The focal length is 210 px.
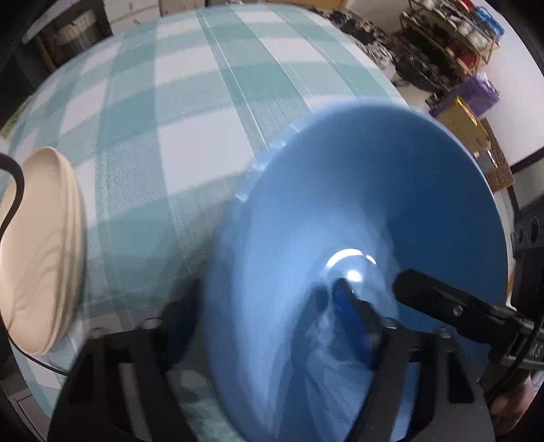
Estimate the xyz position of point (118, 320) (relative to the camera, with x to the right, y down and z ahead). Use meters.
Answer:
(-0.122, 0.076, 0.123)

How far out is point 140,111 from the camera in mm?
164

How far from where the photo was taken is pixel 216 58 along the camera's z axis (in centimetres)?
19.4

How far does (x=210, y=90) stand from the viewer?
18.0 centimetres

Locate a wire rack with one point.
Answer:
(452, 37)

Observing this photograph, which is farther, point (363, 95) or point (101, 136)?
point (363, 95)

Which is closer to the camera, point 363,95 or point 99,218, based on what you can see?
point 99,218

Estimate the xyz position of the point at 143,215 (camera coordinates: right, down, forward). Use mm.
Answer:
(-100, -8, 145)

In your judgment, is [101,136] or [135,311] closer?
[135,311]

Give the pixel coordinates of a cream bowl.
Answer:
(41, 252)

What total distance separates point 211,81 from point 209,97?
28mm

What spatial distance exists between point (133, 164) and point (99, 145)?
6.0 cm

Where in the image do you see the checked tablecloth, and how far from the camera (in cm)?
(190, 112), 17.1 cm

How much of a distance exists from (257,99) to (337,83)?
4.62 inches

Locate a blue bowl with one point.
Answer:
(357, 211)

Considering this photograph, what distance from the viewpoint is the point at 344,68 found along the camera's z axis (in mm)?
228

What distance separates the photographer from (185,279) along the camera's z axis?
0.141 m

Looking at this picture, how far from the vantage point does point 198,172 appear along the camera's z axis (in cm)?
16.0

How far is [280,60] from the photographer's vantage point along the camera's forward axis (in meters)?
0.208

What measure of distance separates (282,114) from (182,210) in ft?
0.427

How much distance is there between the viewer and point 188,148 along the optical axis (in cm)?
16.3
